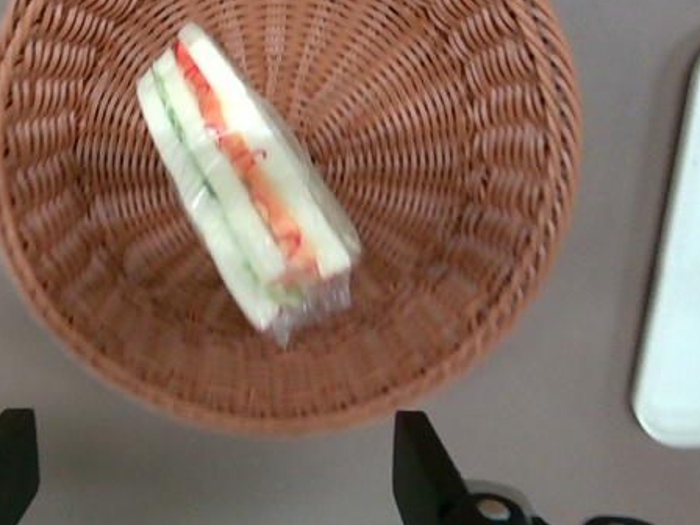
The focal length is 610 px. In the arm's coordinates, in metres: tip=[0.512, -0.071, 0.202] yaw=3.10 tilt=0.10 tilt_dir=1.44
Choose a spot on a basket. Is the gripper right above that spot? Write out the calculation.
Basket: at (57, 77)
Spot straight below the gripper: (235, 300)
Offset right in the image ≈ -0.093 m
Offset up in the image ≈ 0.085 m
Image right, in the arm's axes = (cos(yaw), sin(yaw)) = (cos(3.10), sin(3.10)) = (-0.999, 0.042)
Image up, in the arm's axes = (-sin(yaw), cos(yaw)) = (-0.042, -0.999)
Move = offset right · image right + offset up · image up = -0.093 · (-0.999, 0.042) + 0.085 · (-0.042, -0.999) = (0.089, -0.089) m
Goal = tip + move = (0.512, -0.071) + (0.089, -0.089) = (0.601, -0.160) m
Length of the move = √(0.089² + (-0.089)²) = 0.126 m
Lined up (within 0.02 m)? 0.126 ≥ 0.02, so no
